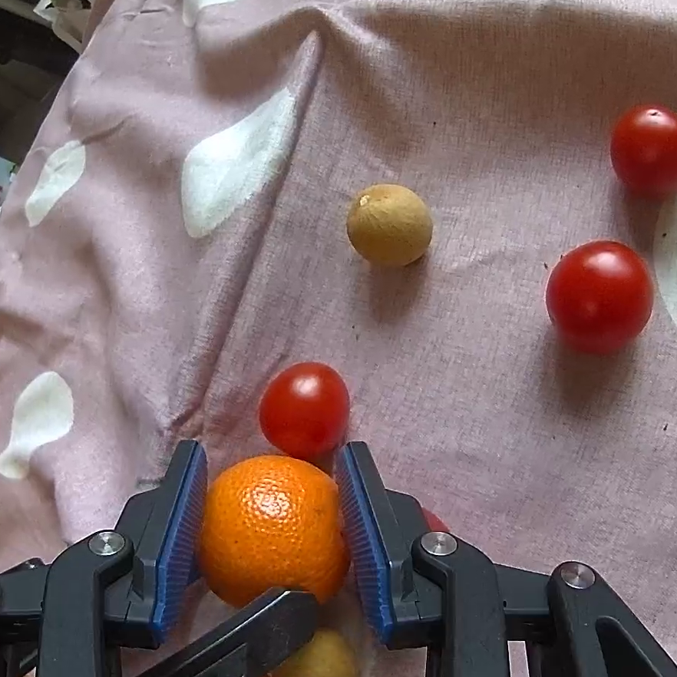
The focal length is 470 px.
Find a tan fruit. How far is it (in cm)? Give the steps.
Location: (387, 221)
Endpoints: (347, 225), (432, 225)
Apparent size = 432 − 347 = 85 px
Real size ≈ 2.6 cm
Distance from the camera = focal length × real size ÷ apparent size = 470 × 2.6 ÷ 85 = 14.4 cm
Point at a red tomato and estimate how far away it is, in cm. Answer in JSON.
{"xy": [600, 290], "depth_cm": 9.4}
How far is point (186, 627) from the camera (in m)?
0.140
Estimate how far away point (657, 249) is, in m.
0.104
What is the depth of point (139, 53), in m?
0.294
